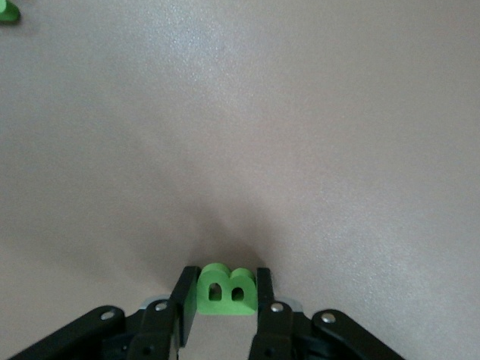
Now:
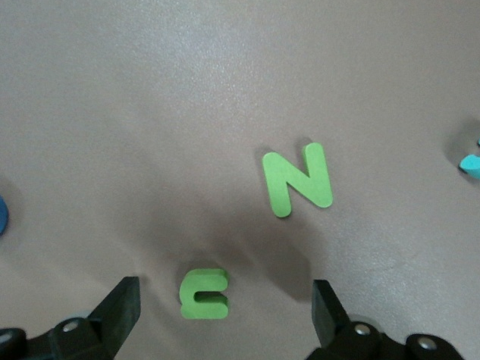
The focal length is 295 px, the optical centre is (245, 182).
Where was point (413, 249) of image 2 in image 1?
out of view
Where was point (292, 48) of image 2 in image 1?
out of view
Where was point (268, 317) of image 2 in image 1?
[61, 30]
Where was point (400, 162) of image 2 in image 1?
out of view
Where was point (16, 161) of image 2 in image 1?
out of view
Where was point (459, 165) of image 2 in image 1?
out of view
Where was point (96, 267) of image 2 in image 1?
out of view
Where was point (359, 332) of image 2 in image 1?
on the gripper
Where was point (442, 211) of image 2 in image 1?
out of view
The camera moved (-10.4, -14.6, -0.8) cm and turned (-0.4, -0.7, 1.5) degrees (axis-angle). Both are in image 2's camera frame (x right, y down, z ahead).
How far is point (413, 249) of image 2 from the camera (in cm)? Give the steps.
Match in image 1: out of view, so can't triangulate
Estimated depth ≈ 15.1 cm
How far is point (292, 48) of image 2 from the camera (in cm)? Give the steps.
Match in image 1: out of view, so can't triangulate
Estimated depth ≈ 14.1 cm
